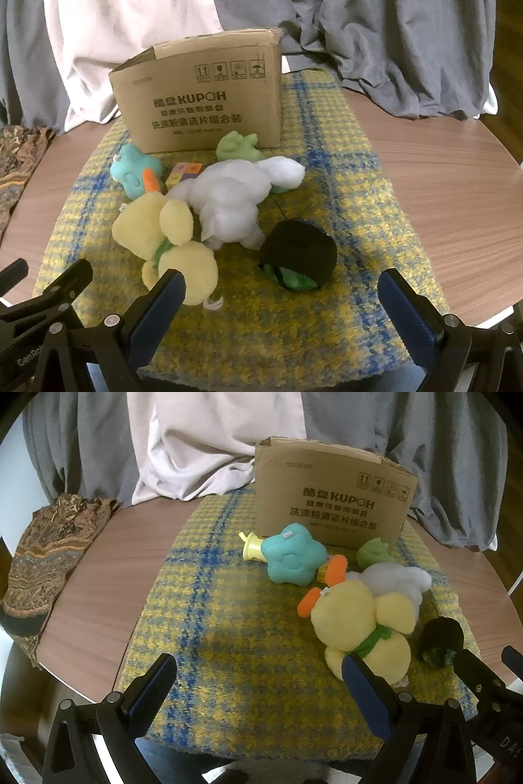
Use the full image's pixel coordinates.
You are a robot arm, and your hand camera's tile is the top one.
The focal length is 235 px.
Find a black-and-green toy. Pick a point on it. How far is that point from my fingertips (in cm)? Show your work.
Where the fingertips would meet: at (280, 267), depth: about 12.9 cm
Black-and-green toy: at (298, 256), depth: about 16.2 cm
Ahead = object depth - fingertip depth = 16.2 - 12.9 = 3.3 cm
Right of the fingertips: about 1.3 cm
Down from the fingertips: about 0.1 cm
Total distance = sqrt(ahead^2 + right^2 + down^2) = sqrt(3.3^2 + 1.3^2 + 0.1^2) = 3.5 cm
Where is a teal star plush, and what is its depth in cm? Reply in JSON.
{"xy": [135, 173], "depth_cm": 23.2}
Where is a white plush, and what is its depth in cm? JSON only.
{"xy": [235, 193], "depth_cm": 19.4}
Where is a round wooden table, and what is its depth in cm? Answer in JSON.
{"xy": [467, 186], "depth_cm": 28.0}
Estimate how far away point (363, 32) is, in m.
0.407
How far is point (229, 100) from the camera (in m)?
0.261
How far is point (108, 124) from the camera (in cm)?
44.4
